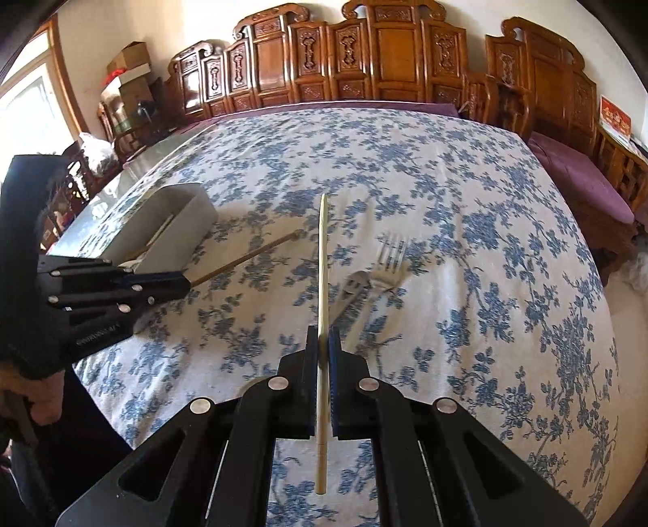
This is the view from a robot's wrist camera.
[request] what depth is point [302, 399] at
[reply] 75 mm
[request] Point [235, 350] or point [376, 184], which one's closer?
[reply] point [235, 350]
[request] Which is the far one, point [166, 102] or point [503, 158]?
[reply] point [166, 102]
[request] How far off is point [418, 244] from whoever took this picture?
[reply] 243 mm
